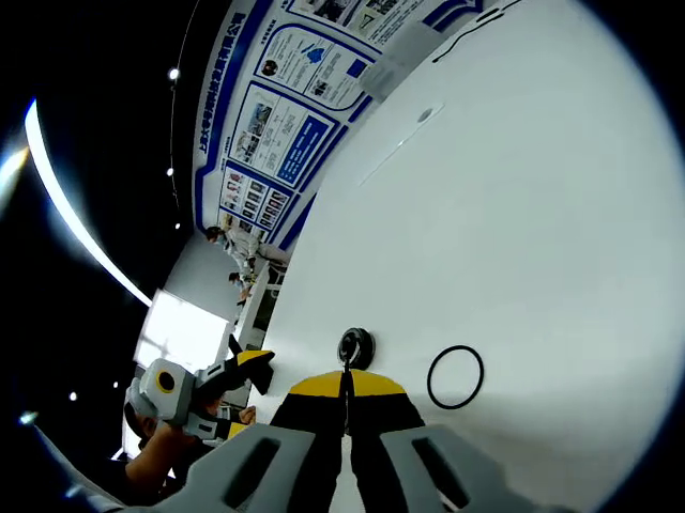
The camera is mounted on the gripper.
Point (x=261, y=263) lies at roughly 2.3 m from the camera.
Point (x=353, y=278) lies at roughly 0.3 m from the camera.
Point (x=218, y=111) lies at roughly 1.8 m from the camera.
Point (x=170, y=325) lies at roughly 3.1 m from the camera.
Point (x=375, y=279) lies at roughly 0.3 m from the camera.
